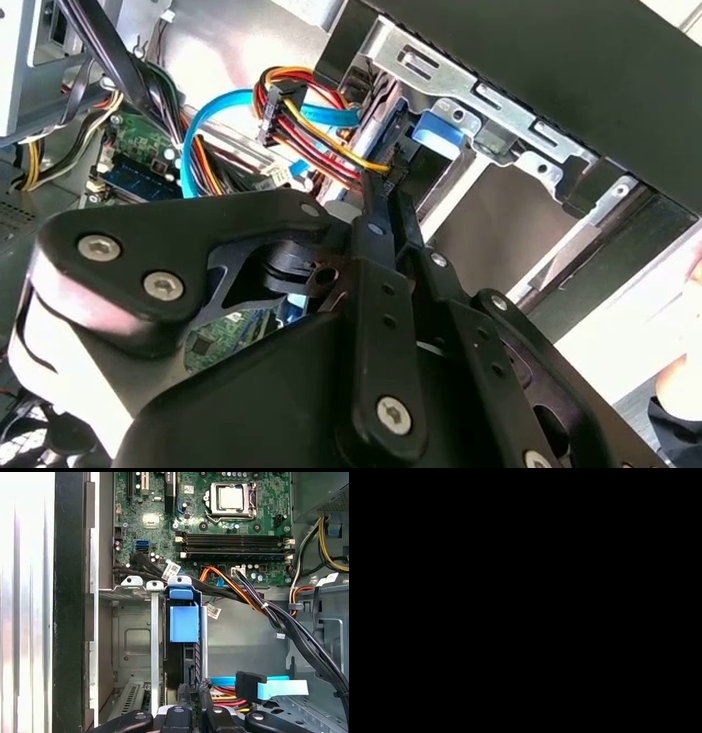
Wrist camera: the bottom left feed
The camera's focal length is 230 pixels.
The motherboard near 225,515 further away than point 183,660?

yep

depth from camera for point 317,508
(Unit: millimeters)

288

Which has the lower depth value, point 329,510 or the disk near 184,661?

disk near 184,661

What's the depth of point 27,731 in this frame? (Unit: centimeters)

31

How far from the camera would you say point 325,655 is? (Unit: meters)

0.21

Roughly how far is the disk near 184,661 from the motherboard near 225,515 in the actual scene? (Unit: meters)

0.23

